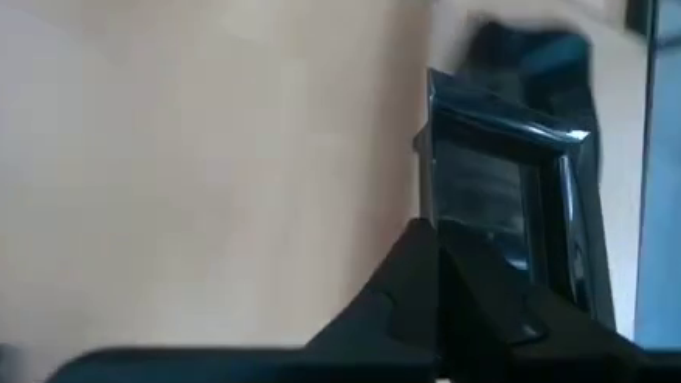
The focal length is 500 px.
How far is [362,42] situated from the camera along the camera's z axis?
11.55 inches

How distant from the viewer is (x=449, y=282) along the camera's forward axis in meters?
0.084

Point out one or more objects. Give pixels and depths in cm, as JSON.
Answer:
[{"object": "small glossy black square plate", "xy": [506, 180], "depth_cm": 12.3}]

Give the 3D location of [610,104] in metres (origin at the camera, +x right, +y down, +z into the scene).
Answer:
(0.238, -0.076, 0.422)

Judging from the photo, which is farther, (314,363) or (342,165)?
(342,165)

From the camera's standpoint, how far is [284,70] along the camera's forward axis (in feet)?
0.877

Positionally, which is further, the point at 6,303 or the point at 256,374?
the point at 6,303

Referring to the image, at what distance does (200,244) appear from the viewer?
0.247 meters

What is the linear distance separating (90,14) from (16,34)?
2.9cm

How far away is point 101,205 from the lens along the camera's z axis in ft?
0.731

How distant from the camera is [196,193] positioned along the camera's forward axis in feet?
0.803

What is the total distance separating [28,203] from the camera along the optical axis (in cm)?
20.9

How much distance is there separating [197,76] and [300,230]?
0.095 m

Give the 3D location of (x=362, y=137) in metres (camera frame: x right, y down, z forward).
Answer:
(0.013, -0.032, 0.296)

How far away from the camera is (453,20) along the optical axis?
33.3cm

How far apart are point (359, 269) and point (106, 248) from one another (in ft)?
0.440

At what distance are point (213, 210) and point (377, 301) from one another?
192mm

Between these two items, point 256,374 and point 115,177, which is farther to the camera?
point 115,177
